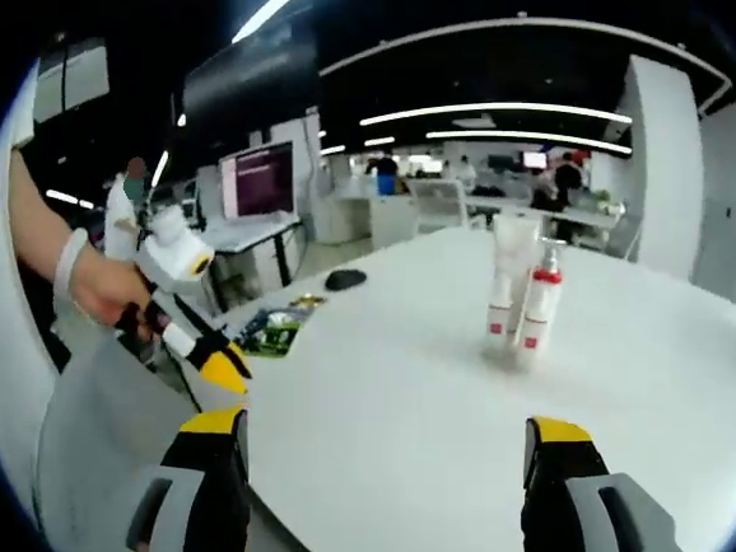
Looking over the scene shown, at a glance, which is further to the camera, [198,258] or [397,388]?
[397,388]

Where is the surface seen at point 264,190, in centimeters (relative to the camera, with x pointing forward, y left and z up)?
(75.6, 31.8, 26.6)

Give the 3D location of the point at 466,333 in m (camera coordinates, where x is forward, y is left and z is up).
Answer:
(0.400, -0.156, -0.091)

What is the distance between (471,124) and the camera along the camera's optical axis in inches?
149.23

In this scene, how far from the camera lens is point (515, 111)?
333.8 centimetres

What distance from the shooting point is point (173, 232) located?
0.212 m

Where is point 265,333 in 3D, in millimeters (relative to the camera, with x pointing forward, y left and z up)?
(435, 178, -98)

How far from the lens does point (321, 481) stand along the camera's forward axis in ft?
0.621

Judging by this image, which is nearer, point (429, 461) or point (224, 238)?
point (429, 461)

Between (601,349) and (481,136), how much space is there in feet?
14.933

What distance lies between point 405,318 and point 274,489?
344mm

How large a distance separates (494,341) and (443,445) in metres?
0.158

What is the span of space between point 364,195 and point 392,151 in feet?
6.039

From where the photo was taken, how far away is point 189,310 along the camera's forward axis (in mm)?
239

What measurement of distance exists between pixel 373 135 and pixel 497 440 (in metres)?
4.965

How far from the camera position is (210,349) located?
0.729 ft

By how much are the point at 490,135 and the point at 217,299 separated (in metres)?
4.471

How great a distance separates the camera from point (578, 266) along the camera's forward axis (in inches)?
26.20

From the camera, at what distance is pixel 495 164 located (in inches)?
149.46

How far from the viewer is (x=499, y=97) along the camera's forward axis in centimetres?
315.7

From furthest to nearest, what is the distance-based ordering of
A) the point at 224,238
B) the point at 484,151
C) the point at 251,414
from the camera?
the point at 484,151 > the point at 224,238 > the point at 251,414

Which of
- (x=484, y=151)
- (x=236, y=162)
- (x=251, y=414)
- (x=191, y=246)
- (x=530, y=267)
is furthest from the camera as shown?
(x=484, y=151)
